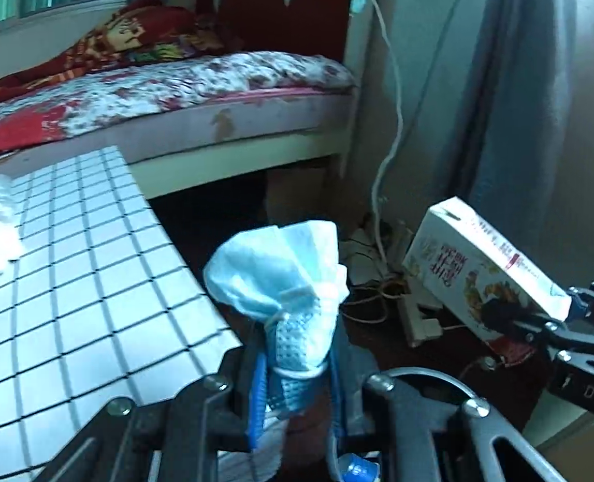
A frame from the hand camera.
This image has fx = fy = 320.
In this picture, how far from the camera is pixel (154, 59)? A rough figure will do. Answer: Looking through the camera, pixel (154, 59) is about 42 inches away.
what is the distance from camera to pixel (395, 65) minus the distance to pixel (342, 339)
A rough figure will do. Answer: Pixel (395, 65) is more remote from the camera than pixel (342, 339) by 26 inches.
Would pixel (352, 202) be more than 20 inches from the camera in this shot? Yes or no? Answer: Yes
Give the depth of pixel (69, 269) relative to the camera. A rough figure will do. Answer: Measured from the camera, pixel (69, 269) is 9 inches away.
Distance, pixel (69, 269) to pixel (395, 65)? A rough figure will do. Answer: The estimated distance from pixel (395, 65) to pixel (69, 269) is 34 inches.
